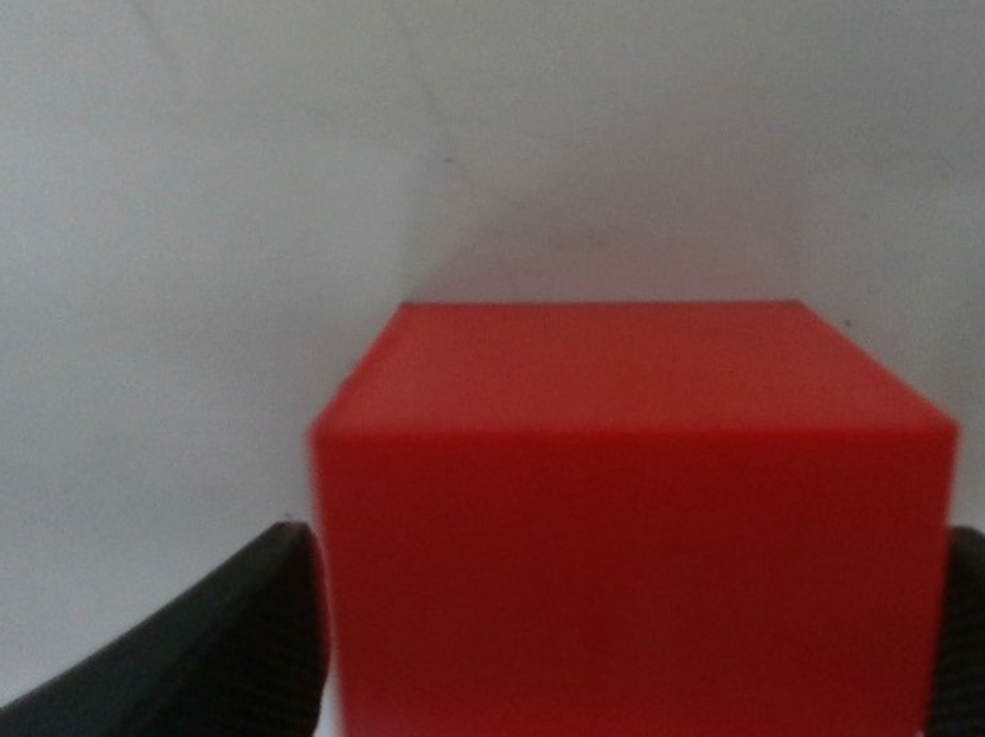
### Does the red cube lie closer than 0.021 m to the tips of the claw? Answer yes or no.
no

